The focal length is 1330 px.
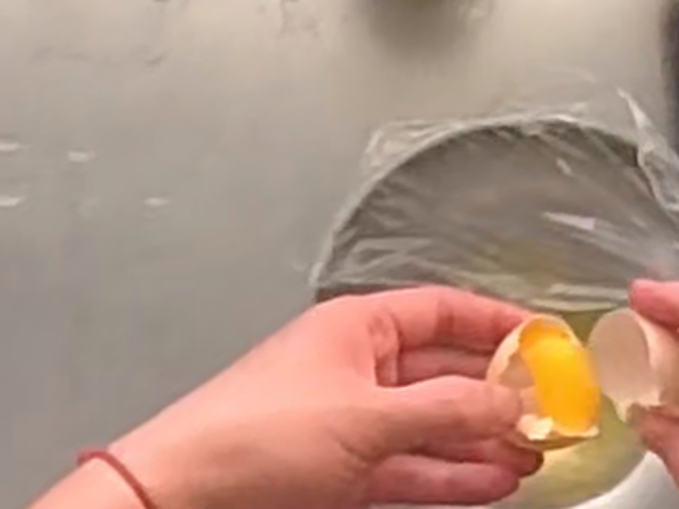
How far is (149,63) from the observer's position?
0.660m

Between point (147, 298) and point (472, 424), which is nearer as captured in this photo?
point (472, 424)

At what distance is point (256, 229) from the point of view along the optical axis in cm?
64.6

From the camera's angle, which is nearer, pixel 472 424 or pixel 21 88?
pixel 472 424

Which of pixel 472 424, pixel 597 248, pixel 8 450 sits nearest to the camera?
pixel 472 424

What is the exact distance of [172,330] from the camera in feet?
2.079

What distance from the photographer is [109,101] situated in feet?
2.145

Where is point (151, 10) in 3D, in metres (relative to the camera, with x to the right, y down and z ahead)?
(-0.094, -0.122, 0.666)

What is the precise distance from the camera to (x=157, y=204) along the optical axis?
646 millimetres

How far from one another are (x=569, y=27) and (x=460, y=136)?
134mm

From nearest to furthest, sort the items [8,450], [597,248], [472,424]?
[472,424]
[597,248]
[8,450]

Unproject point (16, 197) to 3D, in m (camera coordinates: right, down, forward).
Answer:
(-0.154, -0.028, 0.644)

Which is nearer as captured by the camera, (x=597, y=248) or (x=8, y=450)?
(x=597, y=248)

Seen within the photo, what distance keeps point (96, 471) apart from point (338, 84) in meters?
0.303

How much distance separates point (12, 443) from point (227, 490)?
9.32 inches

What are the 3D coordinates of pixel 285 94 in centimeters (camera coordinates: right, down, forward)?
(-2.7, -8.0, 66.0)

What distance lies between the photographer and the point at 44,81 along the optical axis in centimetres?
65.5

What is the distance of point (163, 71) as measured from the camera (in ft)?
2.163

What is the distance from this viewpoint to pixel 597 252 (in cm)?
56.2

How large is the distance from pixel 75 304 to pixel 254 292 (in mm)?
83

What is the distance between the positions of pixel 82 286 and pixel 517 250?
0.689 feet

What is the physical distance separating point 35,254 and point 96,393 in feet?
0.238

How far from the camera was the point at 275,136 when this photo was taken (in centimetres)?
65.5
